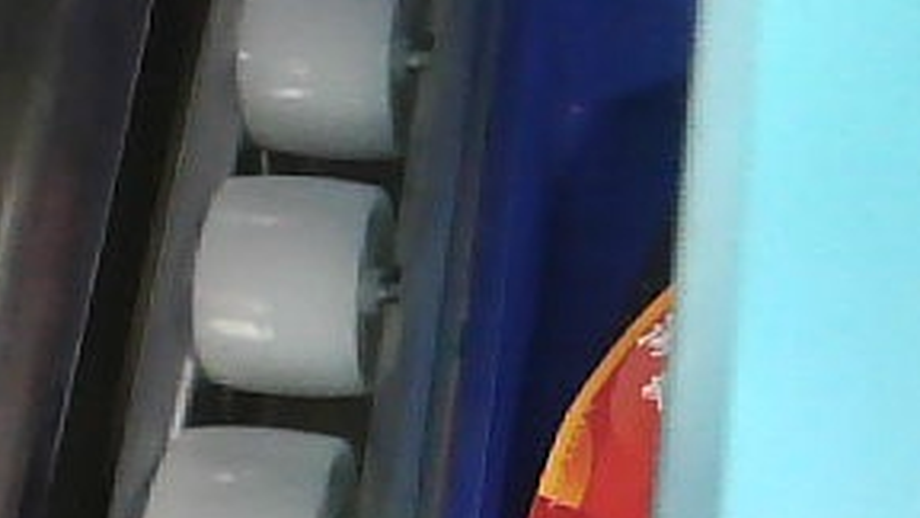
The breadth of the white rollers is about 29 mm.
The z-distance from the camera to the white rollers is 233 mm.
